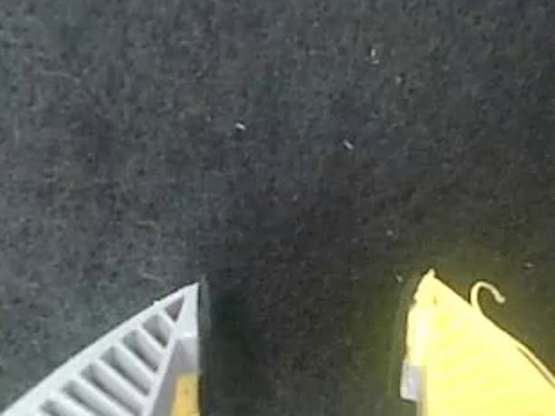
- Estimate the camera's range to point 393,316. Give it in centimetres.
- 12.6cm
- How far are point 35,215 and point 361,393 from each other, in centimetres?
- 5.7cm
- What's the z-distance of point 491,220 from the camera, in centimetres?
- 12.4cm
